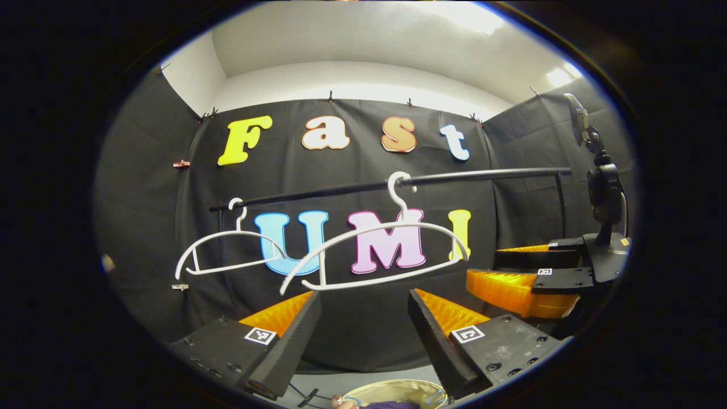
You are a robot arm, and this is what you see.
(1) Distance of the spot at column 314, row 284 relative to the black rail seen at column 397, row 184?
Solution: 21.5in.
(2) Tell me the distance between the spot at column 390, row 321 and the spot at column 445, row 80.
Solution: 94.5in.
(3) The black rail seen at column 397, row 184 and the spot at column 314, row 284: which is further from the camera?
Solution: The spot at column 314, row 284.
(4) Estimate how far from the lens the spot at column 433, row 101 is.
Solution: 43.4in.
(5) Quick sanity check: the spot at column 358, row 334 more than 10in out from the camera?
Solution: Yes.
